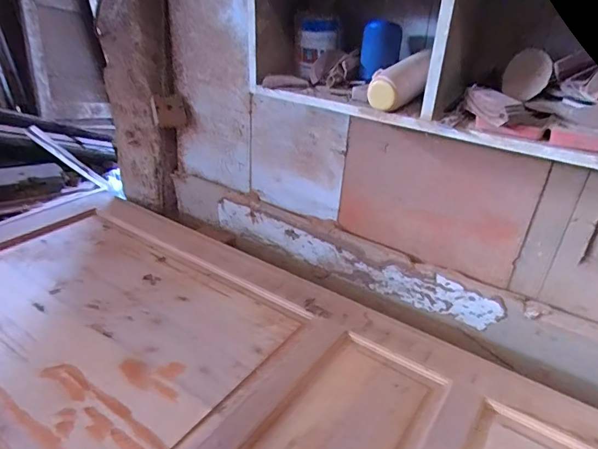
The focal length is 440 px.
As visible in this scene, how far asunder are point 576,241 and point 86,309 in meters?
1.12

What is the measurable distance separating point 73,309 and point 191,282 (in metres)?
0.28

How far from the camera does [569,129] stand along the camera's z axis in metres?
0.66

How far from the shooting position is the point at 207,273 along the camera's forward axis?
3.867 feet

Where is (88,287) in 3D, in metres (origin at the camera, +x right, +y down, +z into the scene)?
(-0.547, 0.163, 1.134)

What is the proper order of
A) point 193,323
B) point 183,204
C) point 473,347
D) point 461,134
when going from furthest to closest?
point 183,204, point 473,347, point 193,323, point 461,134

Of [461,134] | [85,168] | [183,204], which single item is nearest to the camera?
[461,134]

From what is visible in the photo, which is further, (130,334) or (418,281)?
(418,281)

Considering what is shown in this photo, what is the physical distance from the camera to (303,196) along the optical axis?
4.275 ft

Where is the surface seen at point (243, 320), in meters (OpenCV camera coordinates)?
(-0.128, 0.223, 1.017)

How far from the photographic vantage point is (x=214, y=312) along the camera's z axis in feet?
3.42

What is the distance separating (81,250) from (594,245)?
4.336 ft

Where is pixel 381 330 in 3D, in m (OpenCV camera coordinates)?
(0.188, 0.240, 0.989)

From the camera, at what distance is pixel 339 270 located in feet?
4.23

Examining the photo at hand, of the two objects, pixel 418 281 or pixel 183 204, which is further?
pixel 183 204

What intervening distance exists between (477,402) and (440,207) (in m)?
0.43

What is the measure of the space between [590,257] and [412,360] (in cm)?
43.3

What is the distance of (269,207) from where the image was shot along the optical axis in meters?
1.36

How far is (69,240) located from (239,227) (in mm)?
523

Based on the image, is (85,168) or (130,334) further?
(85,168)

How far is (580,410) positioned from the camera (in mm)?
823

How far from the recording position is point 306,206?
1317 millimetres

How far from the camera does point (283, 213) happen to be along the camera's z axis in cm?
133.8
